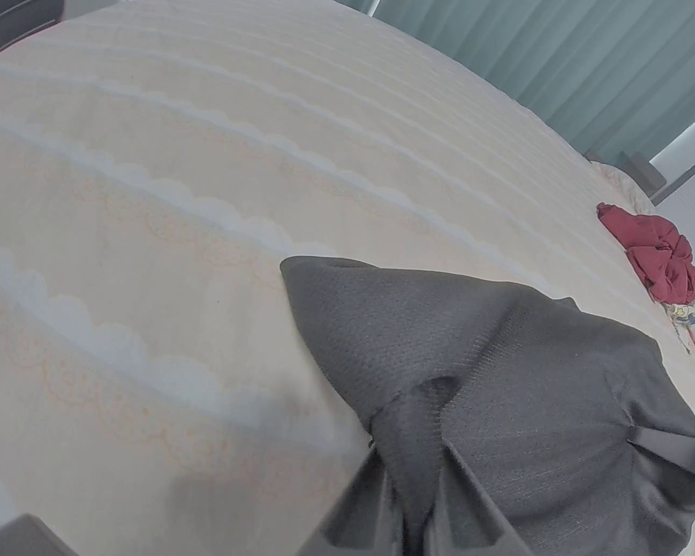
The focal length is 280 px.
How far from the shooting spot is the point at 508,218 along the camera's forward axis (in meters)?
0.239

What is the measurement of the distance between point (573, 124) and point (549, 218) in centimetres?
148.6

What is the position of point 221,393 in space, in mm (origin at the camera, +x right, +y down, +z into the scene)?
(-46, 40, 93)

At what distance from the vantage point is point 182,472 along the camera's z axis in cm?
7.4

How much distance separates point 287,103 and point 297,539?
27.7cm

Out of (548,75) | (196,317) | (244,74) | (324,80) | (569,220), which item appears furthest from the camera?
(548,75)

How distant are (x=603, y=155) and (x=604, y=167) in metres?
0.460

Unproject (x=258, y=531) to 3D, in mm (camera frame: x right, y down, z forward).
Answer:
(-34, 80, 69)

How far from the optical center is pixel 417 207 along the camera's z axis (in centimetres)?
19.3

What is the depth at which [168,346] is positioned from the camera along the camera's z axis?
0.096 m

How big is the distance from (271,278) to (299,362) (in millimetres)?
40

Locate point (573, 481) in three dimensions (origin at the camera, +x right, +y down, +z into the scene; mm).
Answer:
(118, 113, 95)

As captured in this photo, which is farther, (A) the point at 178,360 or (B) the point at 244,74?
(B) the point at 244,74

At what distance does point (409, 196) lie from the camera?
19.6 cm

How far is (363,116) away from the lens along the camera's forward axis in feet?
0.821

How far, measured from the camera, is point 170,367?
9.2 cm

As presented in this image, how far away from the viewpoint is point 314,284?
0.360ft

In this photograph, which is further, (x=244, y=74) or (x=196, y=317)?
(x=244, y=74)

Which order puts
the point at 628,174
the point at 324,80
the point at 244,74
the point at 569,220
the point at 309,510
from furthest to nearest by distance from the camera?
the point at 628,174 → the point at 569,220 → the point at 324,80 → the point at 244,74 → the point at 309,510

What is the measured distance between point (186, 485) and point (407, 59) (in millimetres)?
716

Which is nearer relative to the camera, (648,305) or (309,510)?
(309,510)

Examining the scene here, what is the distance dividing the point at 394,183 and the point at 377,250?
0.234 ft

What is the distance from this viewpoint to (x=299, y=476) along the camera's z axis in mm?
83
